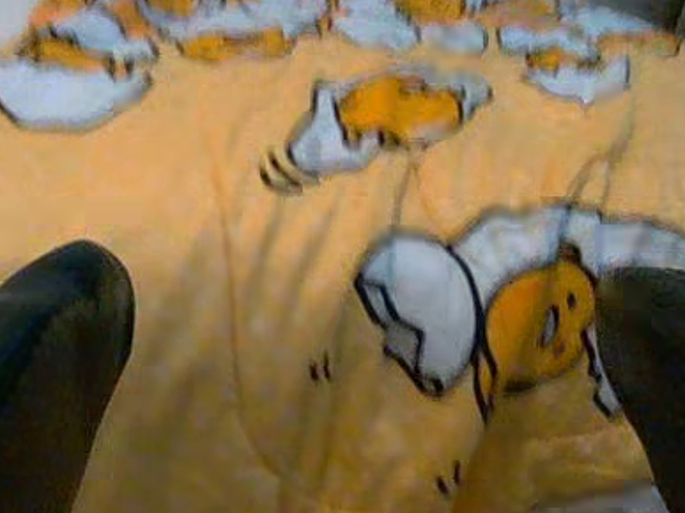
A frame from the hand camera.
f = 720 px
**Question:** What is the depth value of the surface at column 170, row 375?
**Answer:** Approx. 18.3 inches.

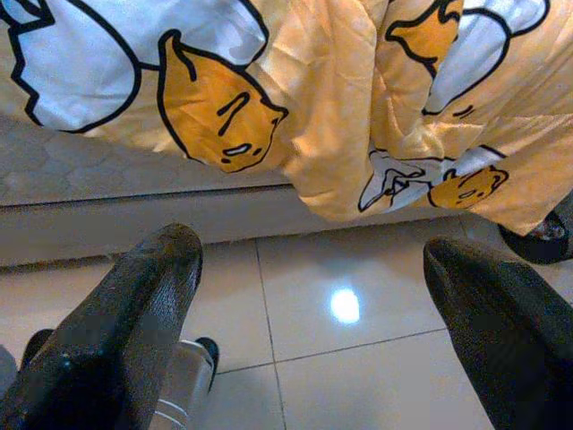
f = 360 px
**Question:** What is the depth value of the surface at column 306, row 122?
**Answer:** Approx. 14.7 inches.

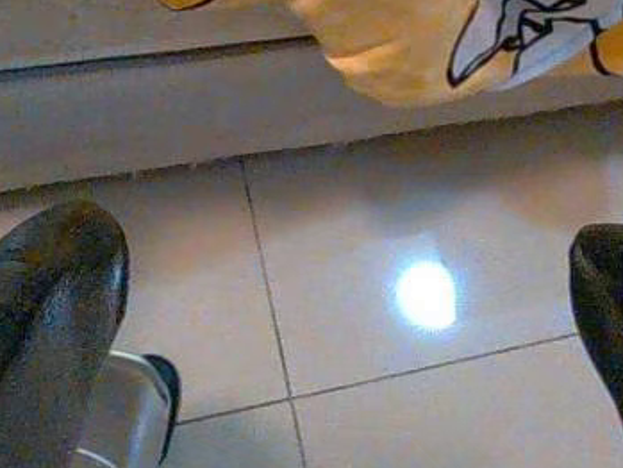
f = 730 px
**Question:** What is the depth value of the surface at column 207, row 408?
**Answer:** Approx. 27.7 inches.

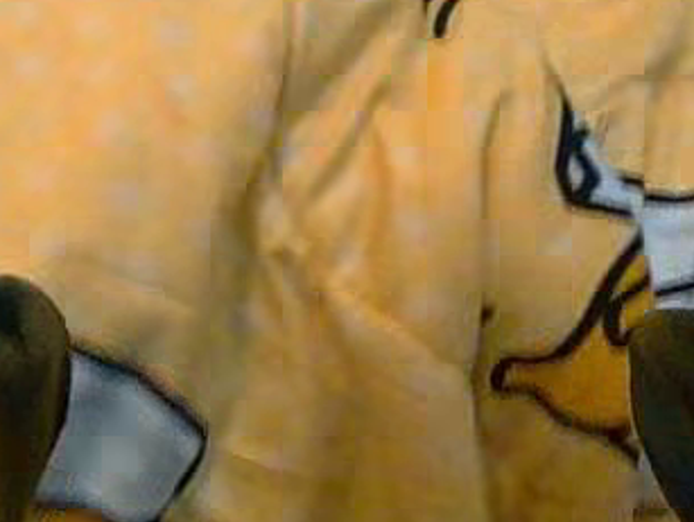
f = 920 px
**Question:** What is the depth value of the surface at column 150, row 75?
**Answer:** Approx. 12.3 inches.

